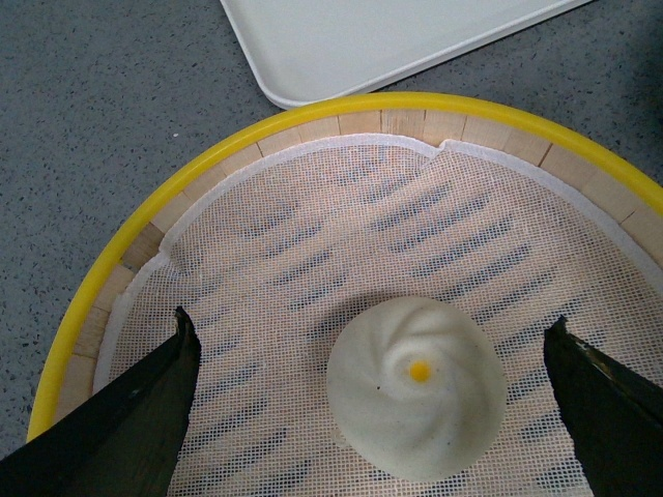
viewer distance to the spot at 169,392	0.082 meters
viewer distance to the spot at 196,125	0.248 meters
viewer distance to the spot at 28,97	0.284 meters
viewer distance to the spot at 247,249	0.180 meters
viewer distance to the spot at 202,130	0.245 meters
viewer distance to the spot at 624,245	0.147 meters
